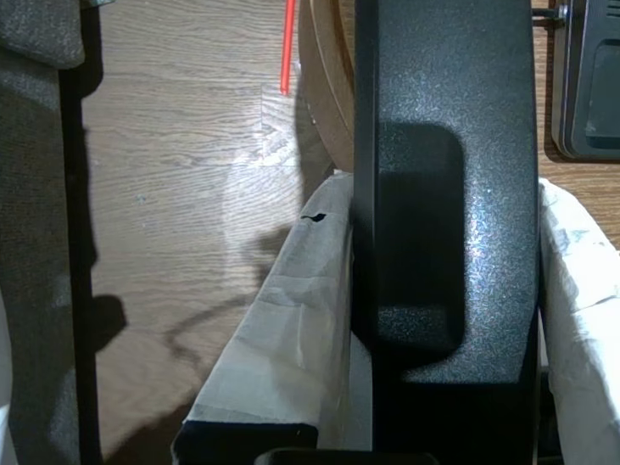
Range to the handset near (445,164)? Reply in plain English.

From where the picture was taken, the handset near (445,164) is about 90 mm away.

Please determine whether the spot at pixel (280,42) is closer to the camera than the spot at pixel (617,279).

No

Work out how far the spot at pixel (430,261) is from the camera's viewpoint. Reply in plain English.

As far as I can tell, the spot at pixel (430,261) is 89 mm from the camera.

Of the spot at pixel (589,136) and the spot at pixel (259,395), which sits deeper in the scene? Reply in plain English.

Between the spot at pixel (589,136) and the spot at pixel (259,395), the one lying at greater depth is the spot at pixel (589,136).

